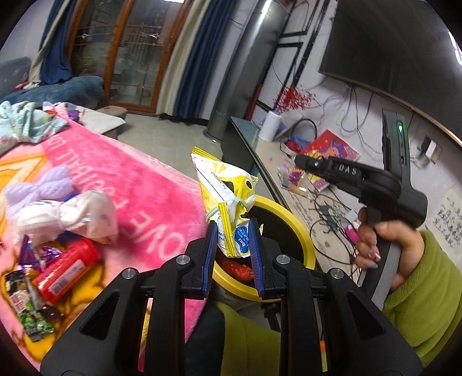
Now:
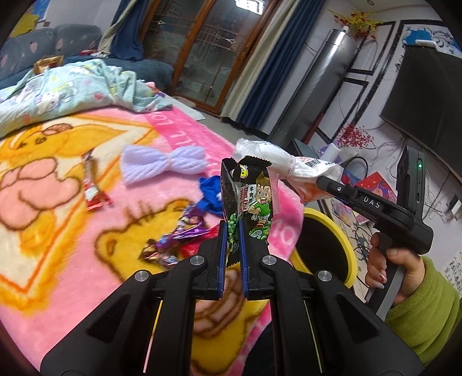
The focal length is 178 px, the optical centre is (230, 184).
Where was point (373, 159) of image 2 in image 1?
[320, 117]
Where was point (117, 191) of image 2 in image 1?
[8, 233]
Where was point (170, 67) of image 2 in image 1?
[100, 79]
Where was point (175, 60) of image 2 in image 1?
[104, 70]
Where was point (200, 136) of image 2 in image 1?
[88, 148]
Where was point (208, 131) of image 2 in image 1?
[101, 139]
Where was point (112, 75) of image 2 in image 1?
[13, 114]
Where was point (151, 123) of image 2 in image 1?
[45, 150]
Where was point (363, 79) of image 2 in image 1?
[297, 41]
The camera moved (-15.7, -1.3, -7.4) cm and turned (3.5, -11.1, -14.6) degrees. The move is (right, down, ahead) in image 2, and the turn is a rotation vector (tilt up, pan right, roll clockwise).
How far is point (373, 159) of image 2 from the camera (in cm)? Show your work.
In image 1: (320, 117)
Lens distortion: too large to triangulate
Depth ≈ 93.5 cm
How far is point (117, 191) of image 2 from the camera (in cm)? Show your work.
In image 1: (8, 233)
Lens distortion: too large to triangulate
Depth ≈ 21.8 cm
